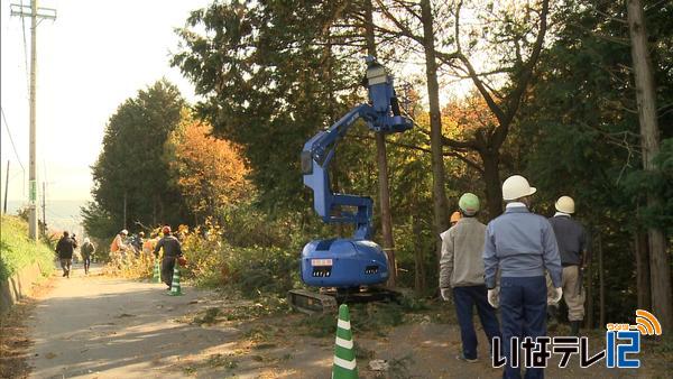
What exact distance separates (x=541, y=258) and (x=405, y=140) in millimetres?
9985

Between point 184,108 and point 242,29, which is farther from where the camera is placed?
point 184,108

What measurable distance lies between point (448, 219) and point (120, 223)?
44464 millimetres

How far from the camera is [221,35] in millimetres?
13281

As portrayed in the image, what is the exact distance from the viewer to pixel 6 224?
24.5 m

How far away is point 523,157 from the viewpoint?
1271cm

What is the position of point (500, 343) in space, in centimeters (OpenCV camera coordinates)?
(181, 170, 676)

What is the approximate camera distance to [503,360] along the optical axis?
262 inches

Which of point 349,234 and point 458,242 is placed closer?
point 458,242

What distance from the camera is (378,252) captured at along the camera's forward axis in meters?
10.9

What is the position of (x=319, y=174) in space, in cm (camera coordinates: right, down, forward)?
(-31, -27, 1081)

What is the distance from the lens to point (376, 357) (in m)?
7.63

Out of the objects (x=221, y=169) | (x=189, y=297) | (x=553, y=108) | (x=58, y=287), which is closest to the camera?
(x=553, y=108)

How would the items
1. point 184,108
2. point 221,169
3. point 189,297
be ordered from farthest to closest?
point 184,108
point 221,169
point 189,297

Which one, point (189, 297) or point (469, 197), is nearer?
point (469, 197)

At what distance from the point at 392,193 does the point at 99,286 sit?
1020cm

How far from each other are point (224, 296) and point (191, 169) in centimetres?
2668

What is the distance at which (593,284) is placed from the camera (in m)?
12.9

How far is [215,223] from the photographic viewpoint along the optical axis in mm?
27141

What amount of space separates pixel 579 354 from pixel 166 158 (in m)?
43.3

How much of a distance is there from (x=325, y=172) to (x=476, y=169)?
6.56 meters

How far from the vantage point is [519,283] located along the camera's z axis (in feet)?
17.9

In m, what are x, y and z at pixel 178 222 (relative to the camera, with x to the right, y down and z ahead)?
(-12.31, 2.58, 48.00)
